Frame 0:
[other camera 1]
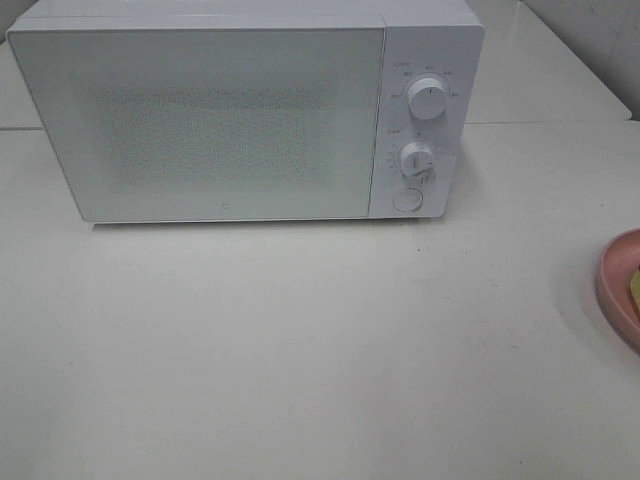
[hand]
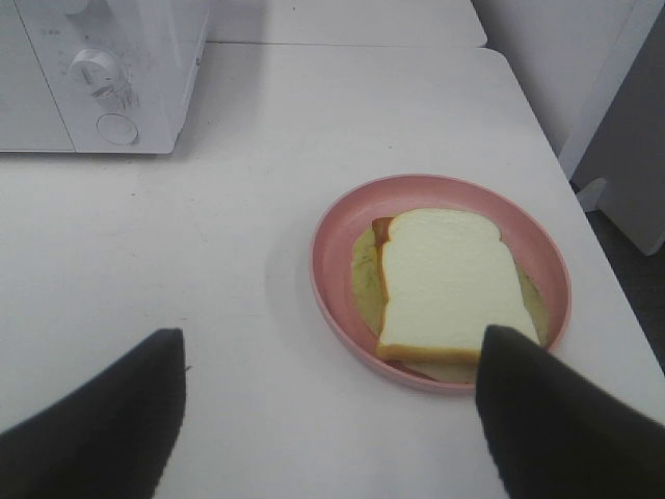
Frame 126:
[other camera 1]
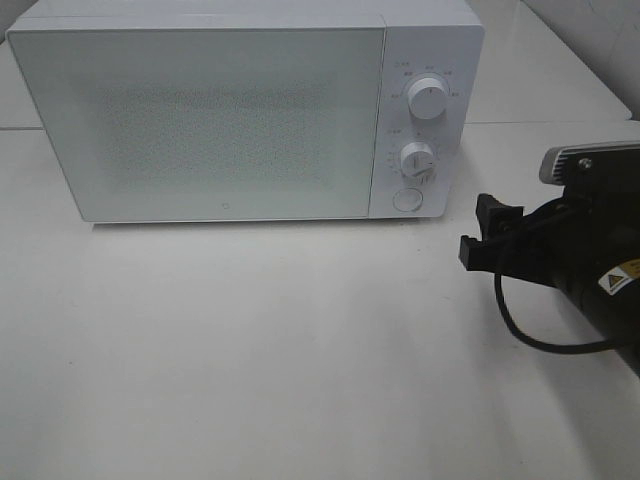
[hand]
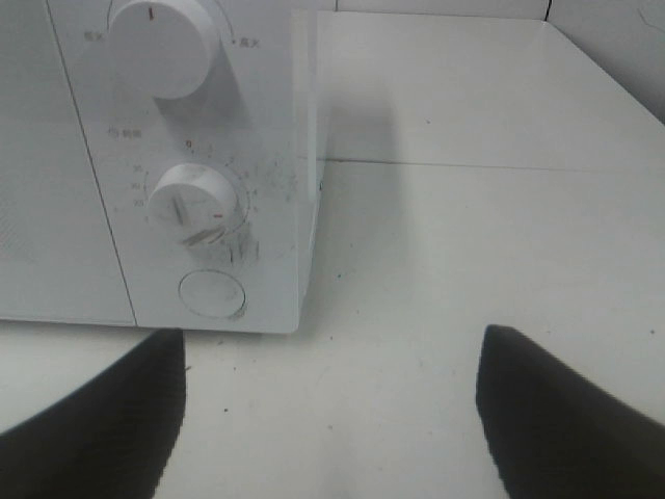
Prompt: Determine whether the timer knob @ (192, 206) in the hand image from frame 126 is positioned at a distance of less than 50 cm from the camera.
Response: yes

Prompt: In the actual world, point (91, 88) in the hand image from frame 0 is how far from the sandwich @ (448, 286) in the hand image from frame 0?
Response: 33.2 cm

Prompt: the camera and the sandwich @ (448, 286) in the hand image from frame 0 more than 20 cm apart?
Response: yes

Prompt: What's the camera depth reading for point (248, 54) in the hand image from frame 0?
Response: 66.7 cm

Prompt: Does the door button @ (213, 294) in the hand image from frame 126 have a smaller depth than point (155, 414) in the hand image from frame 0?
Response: no

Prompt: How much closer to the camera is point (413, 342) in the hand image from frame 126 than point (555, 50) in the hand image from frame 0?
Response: 28.9 cm

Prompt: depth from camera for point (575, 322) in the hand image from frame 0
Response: 40.5 cm

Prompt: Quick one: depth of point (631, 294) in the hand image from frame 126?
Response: 35.7 cm

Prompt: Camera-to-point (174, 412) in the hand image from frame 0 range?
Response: 11.0 cm

